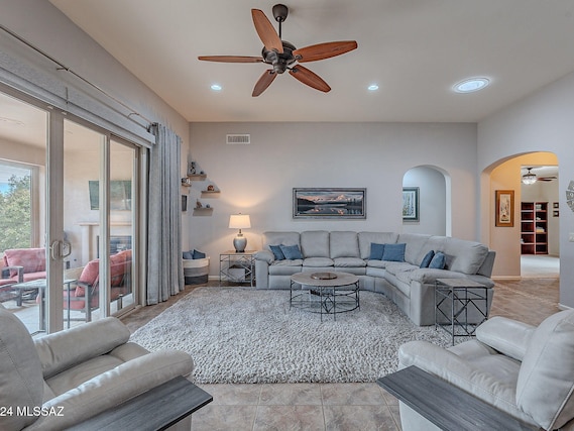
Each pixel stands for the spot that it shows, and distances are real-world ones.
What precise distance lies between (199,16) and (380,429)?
3.48m

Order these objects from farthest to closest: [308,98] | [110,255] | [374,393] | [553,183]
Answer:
[553,183]
[308,98]
[110,255]
[374,393]

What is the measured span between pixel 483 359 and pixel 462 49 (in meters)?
3.09

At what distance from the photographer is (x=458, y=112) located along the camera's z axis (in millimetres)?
4860

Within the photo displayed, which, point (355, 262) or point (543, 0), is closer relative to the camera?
point (543, 0)

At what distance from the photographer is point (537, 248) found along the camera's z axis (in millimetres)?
9218

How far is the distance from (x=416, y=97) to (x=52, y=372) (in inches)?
194

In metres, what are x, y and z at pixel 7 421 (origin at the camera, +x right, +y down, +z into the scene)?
(-0.78, 0.58, 0.84)

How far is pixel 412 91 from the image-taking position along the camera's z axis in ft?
13.3

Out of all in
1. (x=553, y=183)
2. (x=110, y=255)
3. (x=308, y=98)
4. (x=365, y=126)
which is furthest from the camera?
(x=553, y=183)

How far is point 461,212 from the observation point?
543 centimetres

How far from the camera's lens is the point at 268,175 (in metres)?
5.59

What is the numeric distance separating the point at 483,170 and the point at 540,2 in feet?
11.3

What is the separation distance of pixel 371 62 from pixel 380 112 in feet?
5.88

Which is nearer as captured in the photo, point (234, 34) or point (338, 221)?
point (234, 34)

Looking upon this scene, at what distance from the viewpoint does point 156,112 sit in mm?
4329

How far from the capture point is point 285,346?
2.65 m

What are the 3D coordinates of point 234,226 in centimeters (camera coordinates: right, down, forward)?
(-92, 20, 512)

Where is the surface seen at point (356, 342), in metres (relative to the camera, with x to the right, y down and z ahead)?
(0.67, 1.22, 2.71)

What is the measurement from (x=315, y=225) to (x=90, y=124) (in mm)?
3815

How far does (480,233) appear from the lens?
5.26 meters

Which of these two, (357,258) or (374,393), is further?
(357,258)

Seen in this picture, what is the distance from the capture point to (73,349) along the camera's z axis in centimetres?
150
